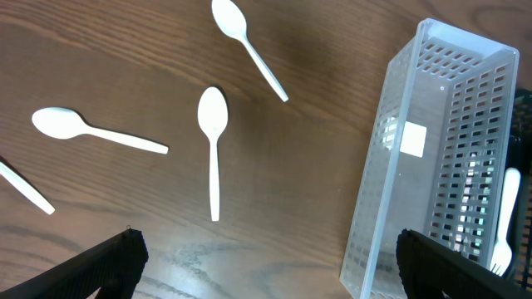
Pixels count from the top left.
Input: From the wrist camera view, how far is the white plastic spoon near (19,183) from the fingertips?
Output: ~0.366 metres.
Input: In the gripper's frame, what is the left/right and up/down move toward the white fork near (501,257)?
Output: 0.317 metres to the right, 0.219 metres down.
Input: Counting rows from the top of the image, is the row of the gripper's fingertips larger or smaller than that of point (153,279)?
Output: Smaller.
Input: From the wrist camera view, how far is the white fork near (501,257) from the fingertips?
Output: ~0.431 metres.
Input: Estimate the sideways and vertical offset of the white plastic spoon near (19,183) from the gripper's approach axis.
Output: 0.293 metres to the left, 0.101 metres down.
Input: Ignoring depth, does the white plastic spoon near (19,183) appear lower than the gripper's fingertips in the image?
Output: No.
